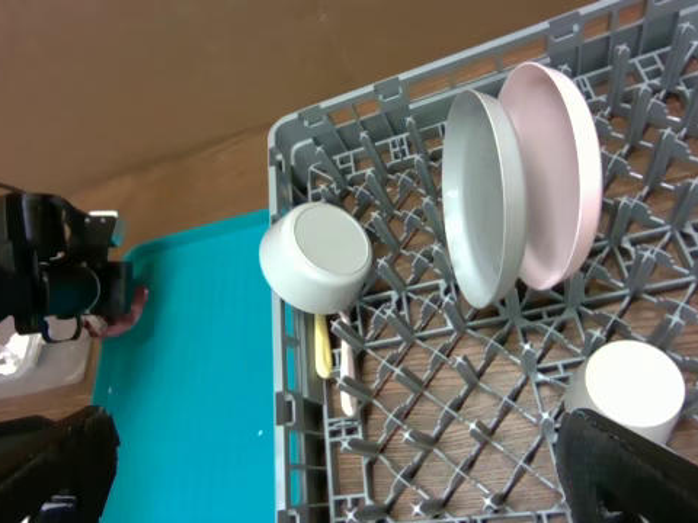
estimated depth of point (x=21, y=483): 6.6 cm
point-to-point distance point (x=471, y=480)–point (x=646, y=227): 28.8 cm
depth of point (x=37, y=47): 57.9 cm
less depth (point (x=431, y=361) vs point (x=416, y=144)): Point (x=431, y=361)
